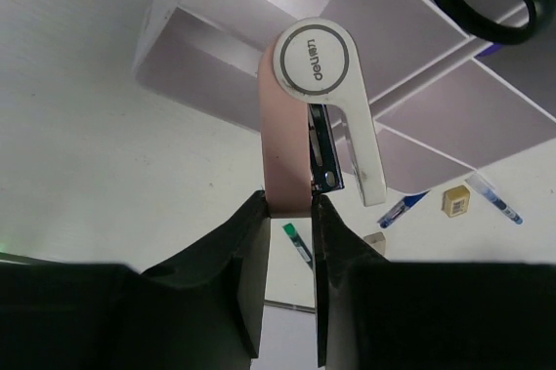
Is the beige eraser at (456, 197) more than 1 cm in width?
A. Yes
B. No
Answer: A
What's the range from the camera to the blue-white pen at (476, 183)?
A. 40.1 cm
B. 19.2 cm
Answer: A
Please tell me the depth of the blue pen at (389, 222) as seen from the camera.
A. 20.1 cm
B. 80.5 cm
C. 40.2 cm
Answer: C
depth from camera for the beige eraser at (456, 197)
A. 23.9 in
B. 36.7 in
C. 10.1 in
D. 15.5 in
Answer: D
